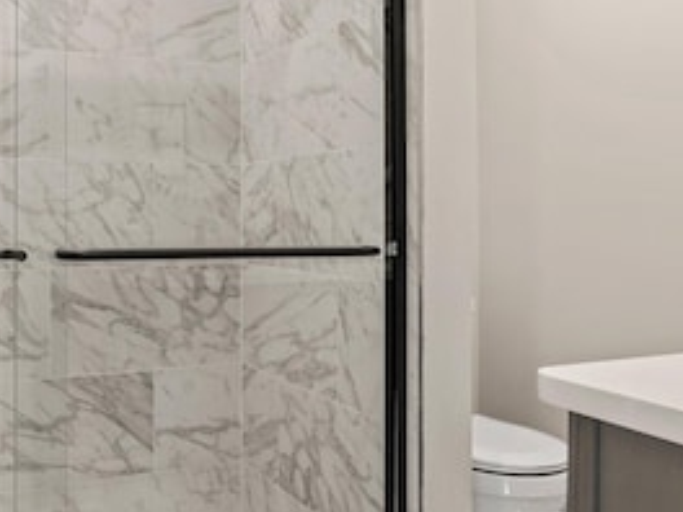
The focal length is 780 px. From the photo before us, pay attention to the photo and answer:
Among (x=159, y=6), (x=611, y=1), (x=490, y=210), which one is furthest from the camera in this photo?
(x=490, y=210)

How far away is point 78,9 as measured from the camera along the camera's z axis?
1.98 m

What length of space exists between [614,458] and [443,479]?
753 millimetres

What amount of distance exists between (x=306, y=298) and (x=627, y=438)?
1047 mm

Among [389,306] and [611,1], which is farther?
[611,1]

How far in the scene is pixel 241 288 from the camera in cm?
215

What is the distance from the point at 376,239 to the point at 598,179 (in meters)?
1.18

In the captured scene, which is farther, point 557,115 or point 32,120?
point 557,115

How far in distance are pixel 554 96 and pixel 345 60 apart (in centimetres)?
116

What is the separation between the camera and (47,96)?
74.7 inches

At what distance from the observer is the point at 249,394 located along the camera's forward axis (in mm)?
2247

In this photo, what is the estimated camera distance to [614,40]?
263 centimetres

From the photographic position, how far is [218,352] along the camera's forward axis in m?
2.22

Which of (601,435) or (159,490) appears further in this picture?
(159,490)

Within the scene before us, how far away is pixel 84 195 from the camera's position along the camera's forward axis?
6.25ft

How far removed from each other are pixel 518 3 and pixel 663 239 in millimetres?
1011

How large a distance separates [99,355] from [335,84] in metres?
0.95

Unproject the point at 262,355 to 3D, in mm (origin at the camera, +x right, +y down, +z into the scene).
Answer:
(-229, 274, 2183)

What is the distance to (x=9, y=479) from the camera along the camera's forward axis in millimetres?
2051

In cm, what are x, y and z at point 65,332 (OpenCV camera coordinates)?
(-72, 20, 196)

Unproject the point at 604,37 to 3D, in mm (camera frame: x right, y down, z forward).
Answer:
(815, -704, 2658)

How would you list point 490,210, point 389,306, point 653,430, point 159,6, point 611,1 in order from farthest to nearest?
point 490,210 > point 611,1 > point 159,6 > point 389,306 > point 653,430

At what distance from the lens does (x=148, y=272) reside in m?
2.09
